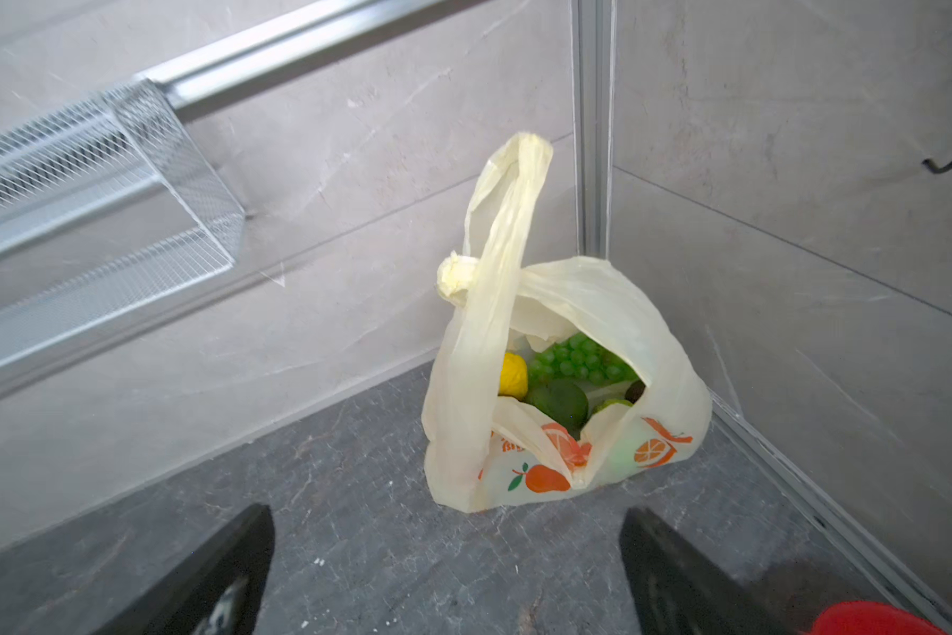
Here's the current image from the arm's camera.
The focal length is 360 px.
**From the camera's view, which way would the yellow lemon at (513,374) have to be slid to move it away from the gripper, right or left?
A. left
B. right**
B

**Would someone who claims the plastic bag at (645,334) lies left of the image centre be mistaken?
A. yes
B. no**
A

